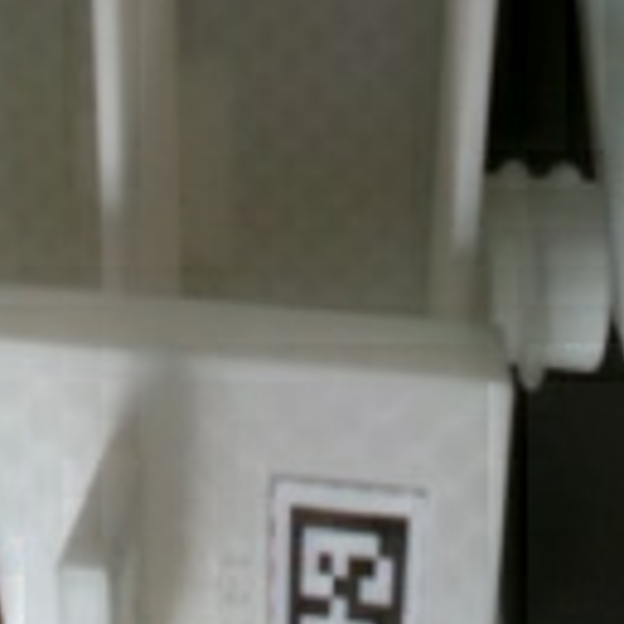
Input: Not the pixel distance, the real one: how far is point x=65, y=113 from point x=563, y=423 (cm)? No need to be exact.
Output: 12
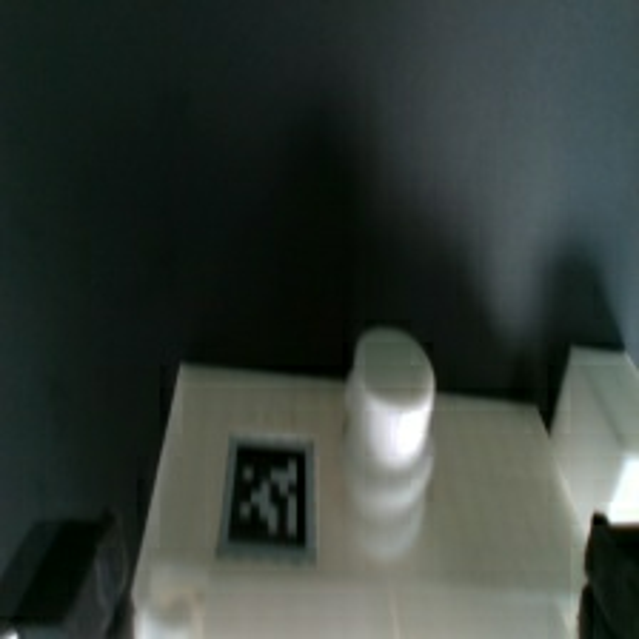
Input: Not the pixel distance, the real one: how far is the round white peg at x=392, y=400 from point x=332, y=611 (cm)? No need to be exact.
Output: 3
